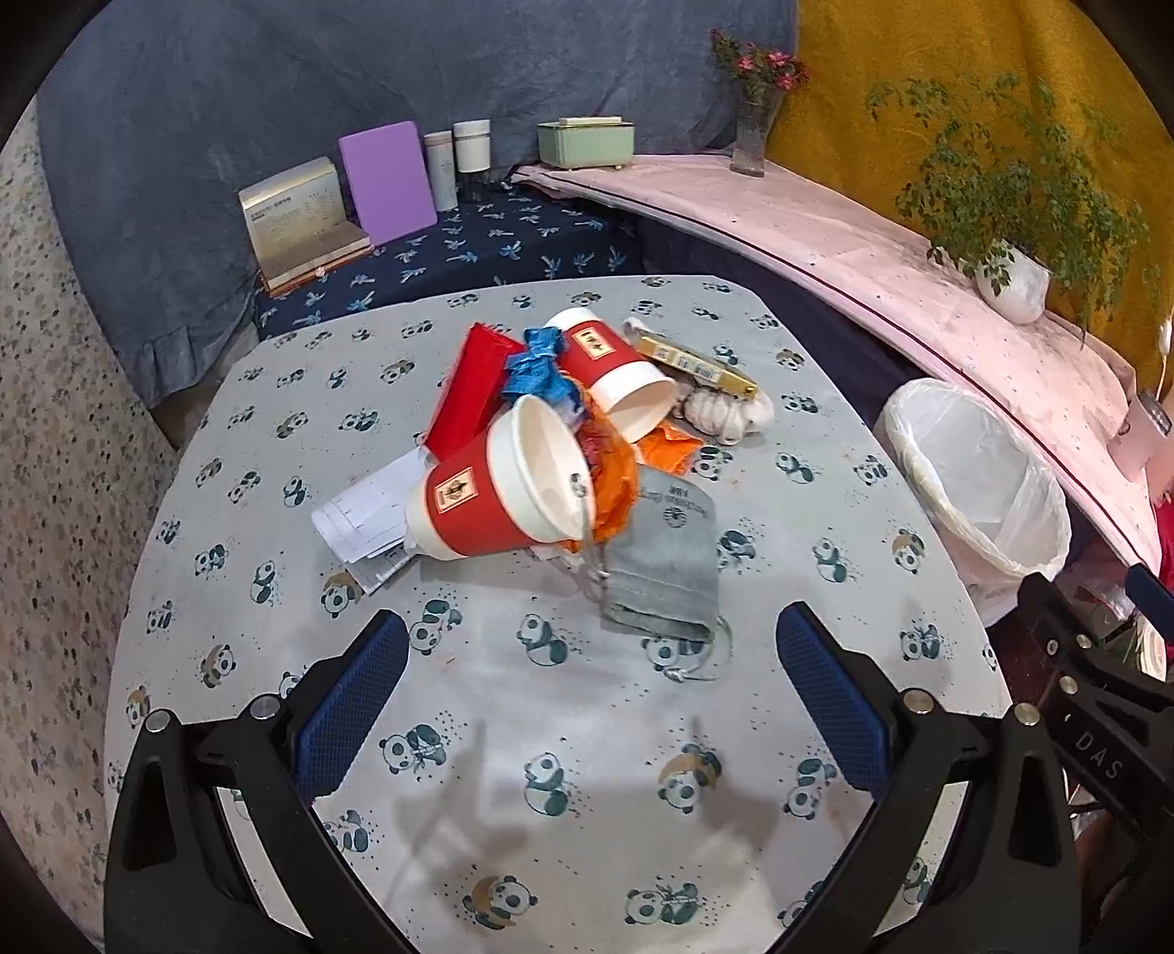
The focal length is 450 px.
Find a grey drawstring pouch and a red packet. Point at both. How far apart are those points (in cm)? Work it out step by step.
Grey drawstring pouch: pixel (664, 558), depth ~ 24.9 cm
Red packet: pixel (469, 390), depth ~ 25.4 cm
Gap across the image ~ 14.8 cm
Depth gap = 25.4 - 24.9 = 0.5 cm
Straight-line distance = sqrt(gap across the image**2 + depth gap**2) = sqrt(14.8**2 + 0.5**2) = 14.8 cm
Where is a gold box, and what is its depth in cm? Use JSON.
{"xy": [693, 360], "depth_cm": 29.9}
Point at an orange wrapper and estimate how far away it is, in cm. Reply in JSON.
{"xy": [613, 470], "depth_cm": 22.7}
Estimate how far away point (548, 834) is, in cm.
16.7
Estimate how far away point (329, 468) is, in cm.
31.8
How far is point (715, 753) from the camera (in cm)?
19.4
